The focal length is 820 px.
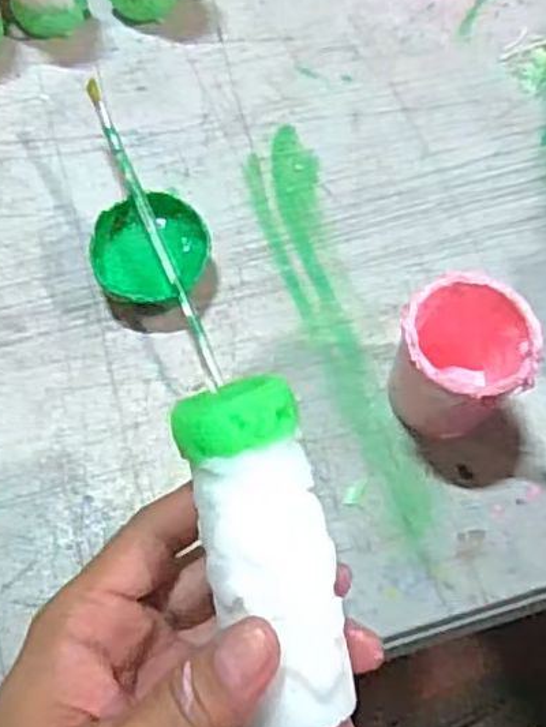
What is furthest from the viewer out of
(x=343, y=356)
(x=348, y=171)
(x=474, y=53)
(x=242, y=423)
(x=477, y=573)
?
(x=474, y=53)

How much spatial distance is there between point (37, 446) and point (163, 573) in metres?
0.106

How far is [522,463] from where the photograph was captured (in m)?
0.358

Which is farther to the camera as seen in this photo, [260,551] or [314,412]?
[314,412]

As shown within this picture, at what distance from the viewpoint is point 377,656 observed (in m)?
0.277

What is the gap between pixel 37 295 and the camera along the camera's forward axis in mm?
384

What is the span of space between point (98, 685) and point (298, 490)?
0.084 metres

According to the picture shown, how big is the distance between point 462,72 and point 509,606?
0.285 meters

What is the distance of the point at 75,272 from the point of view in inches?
15.39

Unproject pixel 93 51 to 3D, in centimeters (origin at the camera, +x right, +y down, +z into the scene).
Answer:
(-10.4, -18.1, 45.9)

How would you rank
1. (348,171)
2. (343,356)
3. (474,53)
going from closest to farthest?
(343,356)
(348,171)
(474,53)

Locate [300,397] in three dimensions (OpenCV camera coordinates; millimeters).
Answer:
(12, 15, 368)

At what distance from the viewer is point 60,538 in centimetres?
33.9

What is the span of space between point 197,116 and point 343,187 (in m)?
0.091

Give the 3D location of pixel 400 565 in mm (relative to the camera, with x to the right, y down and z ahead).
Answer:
(51, 81, 339)

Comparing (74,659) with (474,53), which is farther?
(474,53)

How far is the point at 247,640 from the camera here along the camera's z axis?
0.241m

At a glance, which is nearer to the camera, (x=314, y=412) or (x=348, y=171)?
(x=314, y=412)

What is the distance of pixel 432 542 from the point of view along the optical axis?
1.128 feet

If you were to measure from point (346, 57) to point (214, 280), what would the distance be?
0.550 feet

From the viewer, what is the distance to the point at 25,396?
362 mm

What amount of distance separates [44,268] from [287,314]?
12.1cm

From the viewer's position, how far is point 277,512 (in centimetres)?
25.3
